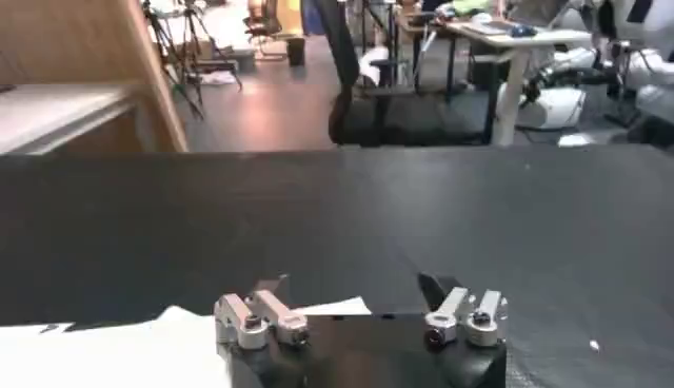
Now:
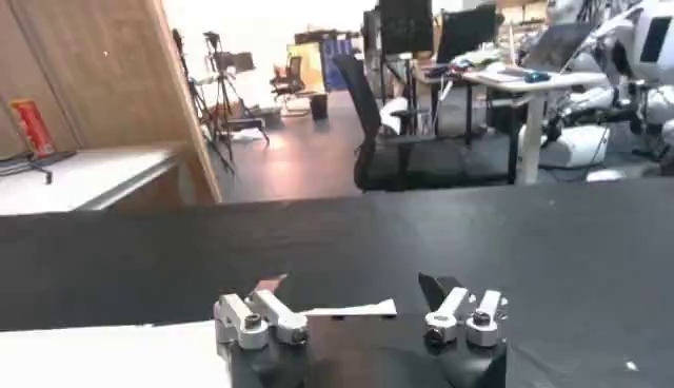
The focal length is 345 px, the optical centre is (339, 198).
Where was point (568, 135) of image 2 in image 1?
[546, 96]
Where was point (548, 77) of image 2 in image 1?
[534, 32]
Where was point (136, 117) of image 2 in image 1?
[85, 50]
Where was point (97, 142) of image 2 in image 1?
[40, 77]
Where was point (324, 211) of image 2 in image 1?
[291, 166]
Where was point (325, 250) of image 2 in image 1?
[289, 210]
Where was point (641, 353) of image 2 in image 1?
[610, 336]
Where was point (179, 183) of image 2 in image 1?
[137, 128]
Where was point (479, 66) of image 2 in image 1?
[465, 17]
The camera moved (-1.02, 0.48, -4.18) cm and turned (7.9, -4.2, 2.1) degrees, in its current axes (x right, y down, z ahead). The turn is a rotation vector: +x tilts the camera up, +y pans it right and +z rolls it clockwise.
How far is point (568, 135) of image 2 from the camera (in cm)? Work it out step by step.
Same point in image 1: (546, 96)
Lens distortion: small
Without the rotation = (546, 96) rotated by (-7.9, 4.2, -2.1) degrees = (571, 134)
Parallax in x = 571 - 568 = 3 px, too small to triangulate
Depth ≈ 232.5 cm
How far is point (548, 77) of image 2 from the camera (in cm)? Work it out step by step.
Same point in image 1: (534, 32)
Lens distortion: small
Without the rotation = (534, 32) rotated by (-7.9, 4.2, -2.1) degrees = (551, 74)
Parallax in x = 551 - 548 = 3 px, too small to triangulate
Depth ≈ 138.1 cm
